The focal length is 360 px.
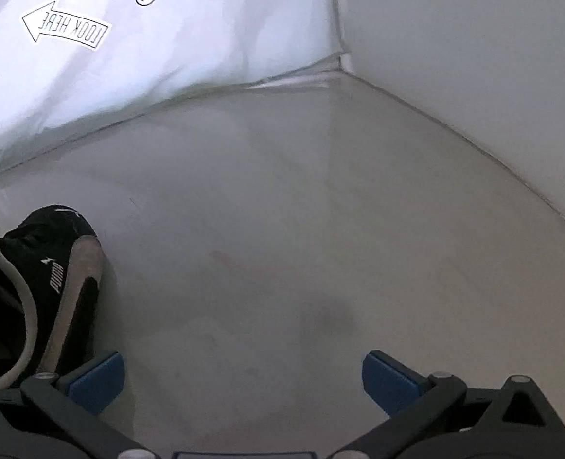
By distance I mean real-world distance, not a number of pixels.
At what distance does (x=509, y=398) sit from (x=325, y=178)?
0.30 metres

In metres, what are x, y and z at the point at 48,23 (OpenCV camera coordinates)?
(-0.323, -0.312, 0.383)

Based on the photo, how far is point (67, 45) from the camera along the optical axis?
420mm

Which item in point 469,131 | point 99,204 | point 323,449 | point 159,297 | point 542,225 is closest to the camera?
point 323,449

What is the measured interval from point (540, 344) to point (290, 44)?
555 millimetres

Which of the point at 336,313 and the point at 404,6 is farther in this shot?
the point at 404,6

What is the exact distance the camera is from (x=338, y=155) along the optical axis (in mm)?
390

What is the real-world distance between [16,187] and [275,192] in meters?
0.36

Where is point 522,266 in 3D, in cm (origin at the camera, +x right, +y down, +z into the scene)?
(20.0, 2.5, 25.2)

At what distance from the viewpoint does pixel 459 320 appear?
220 mm

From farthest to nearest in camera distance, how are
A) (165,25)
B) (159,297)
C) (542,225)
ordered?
(165,25) → (542,225) → (159,297)

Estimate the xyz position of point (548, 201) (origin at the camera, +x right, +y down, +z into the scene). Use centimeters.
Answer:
(28.3, -3.7, 30.8)

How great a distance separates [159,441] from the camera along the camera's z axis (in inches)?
6.60

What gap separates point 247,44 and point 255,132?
20.7cm

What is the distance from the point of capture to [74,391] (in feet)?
0.26

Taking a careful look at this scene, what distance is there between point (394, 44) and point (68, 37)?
0.48m

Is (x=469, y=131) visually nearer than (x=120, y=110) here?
Yes

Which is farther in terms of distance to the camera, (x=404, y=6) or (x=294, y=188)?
(x=404, y=6)

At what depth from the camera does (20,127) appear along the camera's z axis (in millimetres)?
451

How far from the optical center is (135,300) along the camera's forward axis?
24.8cm

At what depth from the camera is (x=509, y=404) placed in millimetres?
68

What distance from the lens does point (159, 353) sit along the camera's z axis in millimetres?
214

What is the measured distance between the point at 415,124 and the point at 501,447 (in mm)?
454
